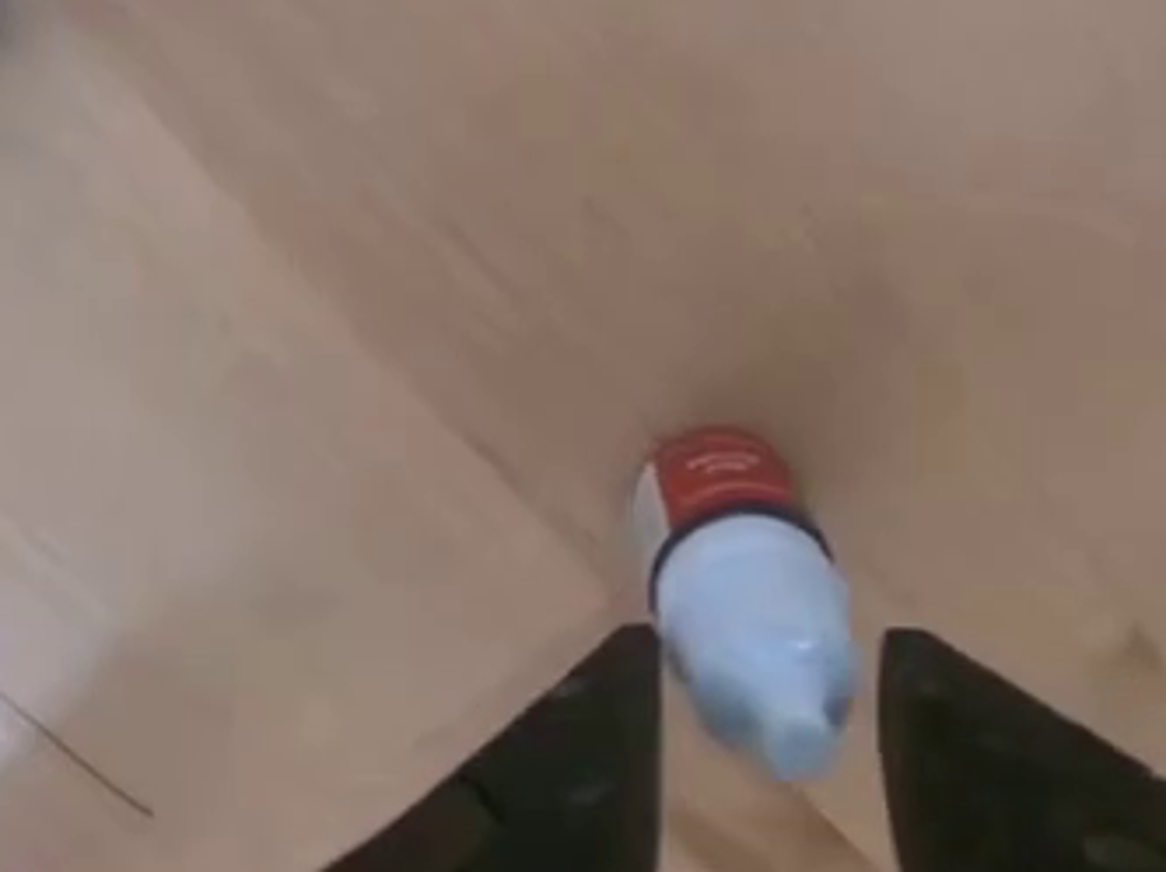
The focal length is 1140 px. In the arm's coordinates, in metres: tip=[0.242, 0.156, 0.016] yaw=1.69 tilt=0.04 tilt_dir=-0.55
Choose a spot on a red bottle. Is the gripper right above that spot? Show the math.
Red bottle: pixel (740, 586)
Going straight down, the gripper lands at: (799, 681)
Error right in the image ≈ -0.006 m
Error up in the image ≈ 0.011 m
Image right, in the arm's axes = (cos(yaw), sin(yaw)) = (cos(1.69), sin(1.69)) = (-0.119, 0.993)
Image up, in the arm's axes = (-sin(yaw), cos(yaw)) = (-0.993, -0.119)
Move = error right · image right + error up · image up = -0.006 · (-0.119, 0.993) + 0.011 · (-0.993, -0.119) = (-0.010, -0.007) m
Goal = tip + move = (0.242, 0.156) + (-0.010, -0.007) = (0.232, 0.149) m
Length of the move = √((-0.010)² + (-0.007)²) = 0.012 m
Lined up (within 0.02 m)? 0.012 < 0.02, so yes
